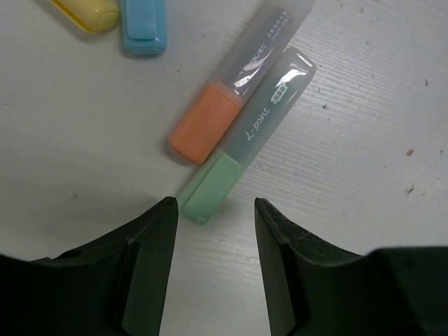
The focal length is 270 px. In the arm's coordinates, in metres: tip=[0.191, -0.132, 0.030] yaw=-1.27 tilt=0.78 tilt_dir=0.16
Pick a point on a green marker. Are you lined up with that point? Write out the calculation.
Green marker: pixel (241, 150)
Spot straight below the gripper: (213, 197)
Offset right in the image ≈ 0.017 m
Offset up in the image ≈ 0.027 m
Image right, in the arm's axes = (cos(yaw), sin(yaw)) = (cos(-1.27), sin(-1.27)) = (0.296, -0.955)
Image up, in the arm's axes = (-sin(yaw), cos(yaw)) = (0.955, 0.296)
Move = offset right × image right + offset up × image up = 0.017 × (0.296, -0.955) + 0.027 × (0.955, 0.296) = (0.031, -0.008) m
New position = tip + move = (0.191, -0.132) + (0.031, -0.008) = (0.222, -0.140) m
Length of the move = √(0.031² + (-0.008)²) = 0.032 m
Lined up (within 0.02 m)? 0.032 ≥ 0.02, so no
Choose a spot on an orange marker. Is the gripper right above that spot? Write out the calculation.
Orange marker: pixel (238, 77)
Spot straight below the gripper: (213, 197)
Offset right in the image ≈ 0.015 m
Offset up in the image ≈ 0.068 m
Image right, in the arm's axes = (cos(yaw), sin(yaw)) = (cos(-1.27), sin(-1.27)) = (0.296, -0.955)
Image up, in the arm's axes = (-sin(yaw), cos(yaw)) = (0.955, 0.296)
Move = offset right × image right + offset up × image up = 0.015 × (0.296, -0.955) + 0.068 × (0.955, 0.296) = (0.069, 0.006) m
New position = tip + move = (0.191, -0.132) + (0.069, 0.006) = (0.260, -0.126) m
Length of the move = √(0.069² + 0.006²) = 0.069 m
Lined up (within 0.02 m)? 0.069 ≥ 0.02, so no
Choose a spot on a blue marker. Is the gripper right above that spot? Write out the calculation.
Blue marker: pixel (143, 28)
Spot straight below the gripper: (213, 197)
Offset right in the image ≈ -0.035 m
Offset up in the image ≈ 0.092 m
Image right, in the arm's axes = (cos(yaw), sin(yaw)) = (cos(-1.27), sin(-1.27)) = (0.296, -0.955)
Image up, in the arm's axes = (-sin(yaw), cos(yaw)) = (0.955, 0.296)
Move = offset right × image right + offset up × image up = -0.035 × (0.296, -0.955) + 0.092 × (0.955, 0.296) = (0.077, 0.061) m
New position = tip + move = (0.191, -0.132) + (0.077, 0.061) = (0.268, -0.071) m
Length of the move = √(0.077² + 0.061²) = 0.098 m
Lined up (within 0.02 m)? 0.098 ≥ 0.02, so no
